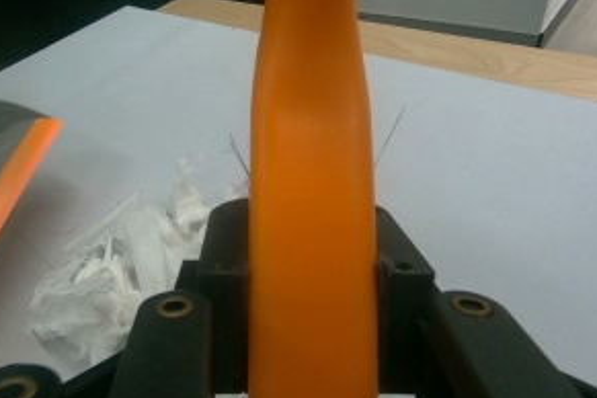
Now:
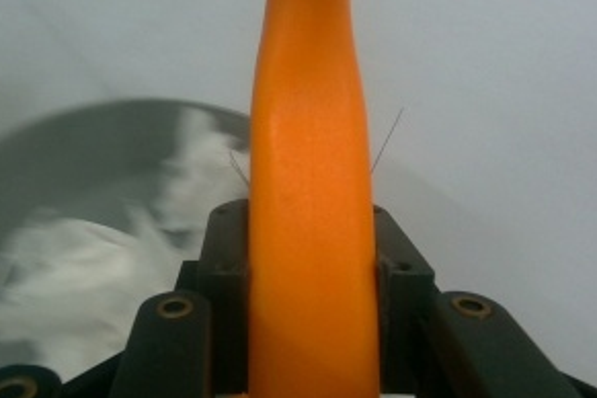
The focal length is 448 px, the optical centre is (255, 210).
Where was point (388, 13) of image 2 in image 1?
[168, 121]
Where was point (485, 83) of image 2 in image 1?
[219, 151]
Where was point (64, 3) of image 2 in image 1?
out of view
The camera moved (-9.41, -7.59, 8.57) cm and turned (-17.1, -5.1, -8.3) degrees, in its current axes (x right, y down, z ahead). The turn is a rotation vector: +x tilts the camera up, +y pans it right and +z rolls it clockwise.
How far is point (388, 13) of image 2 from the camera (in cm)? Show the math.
Same point in image 1: (168, 121)
Lens distortion: small
Corrected for the turn = (168, 121) rotated by (17.1, 5.1, 8.3) degrees = (227, -39)
Disparity in x = 227 - 388 = -161 px
Pixels from centre = 227 - 255 = -28 px
Depth = (focal length · move right - pixels from centre · move ahead) / disparity = (448 · (-9.41) - (-28) · 8.57) / (-161) = (-4215.68 - (-239.96)) / (-161) = -3975.72 / (-161) = 24.7 cm
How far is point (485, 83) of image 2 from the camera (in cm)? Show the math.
Same point in image 1: (219, 151)
Lens distortion: small
Corrected for the turn = (219, 151) rotated by (17.1, 5.1, 8.3) degrees = (278, 3)
Disparity in x = 278 - 485 = -207 px
Pixels from centre = 278 - 255 = 23 px
Depth = (focal length · move right - pixels from centre · move ahead) / disparity = (448 · (-9.41) - 23 · 8.57) / (-207) = (-4215.68 - 197.11) / (-207) = -4412.79 / (-207) = 21.3 cm
